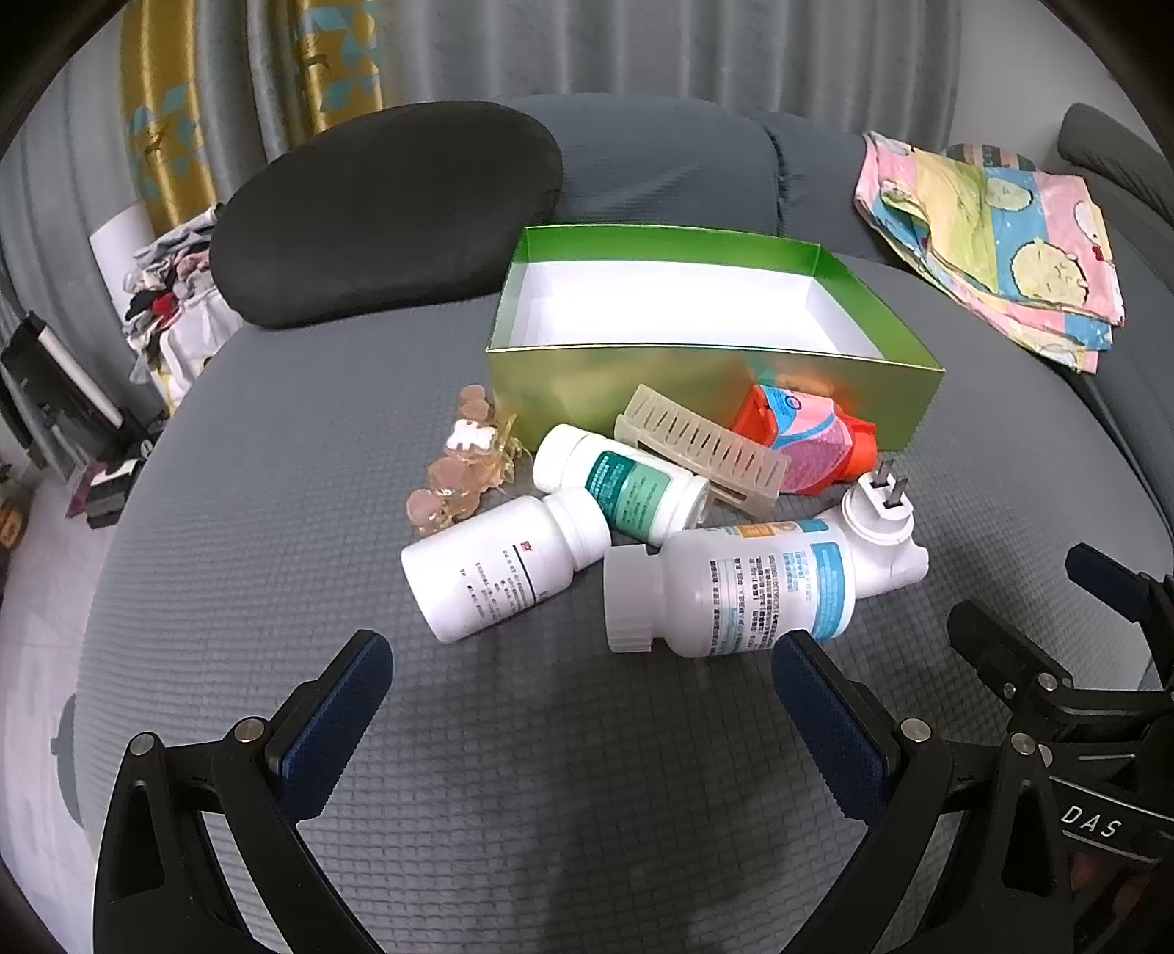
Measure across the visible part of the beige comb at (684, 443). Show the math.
True span ≈ 7.9 cm
Edge pixels: (623, 413), (779, 491)
Apparent span = √((779 - 623)² + (491 - 413)²) = 174 px
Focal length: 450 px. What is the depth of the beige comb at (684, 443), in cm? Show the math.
Depth = focal length · true span / apparent span = 450 · 7.9 / 174 = 20.4 cm
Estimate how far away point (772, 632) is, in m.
0.148
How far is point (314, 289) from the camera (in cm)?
34.3
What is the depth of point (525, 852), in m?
0.128
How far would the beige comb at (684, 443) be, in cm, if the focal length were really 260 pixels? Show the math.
Depth = focal length · true span / apparent span = 260 · 7.9 / 174 = 11.8 cm
